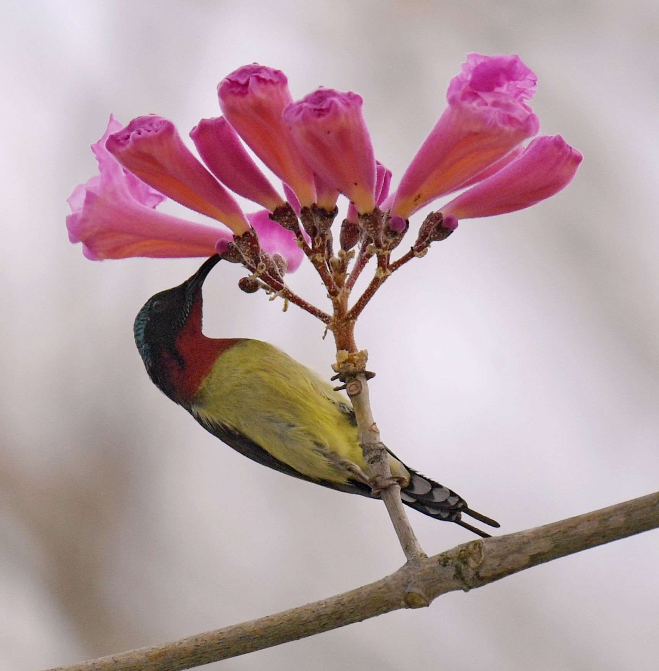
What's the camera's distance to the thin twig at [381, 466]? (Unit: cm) About 23.3 centimeters.
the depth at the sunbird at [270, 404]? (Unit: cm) About 27.3 centimeters.
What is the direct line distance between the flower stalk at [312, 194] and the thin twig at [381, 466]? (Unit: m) About 0.058 meters.
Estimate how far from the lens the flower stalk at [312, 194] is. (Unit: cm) About 22.9 centimeters.
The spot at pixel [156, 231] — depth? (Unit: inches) About 9.4 inches.
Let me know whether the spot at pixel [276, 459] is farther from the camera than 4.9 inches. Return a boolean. True
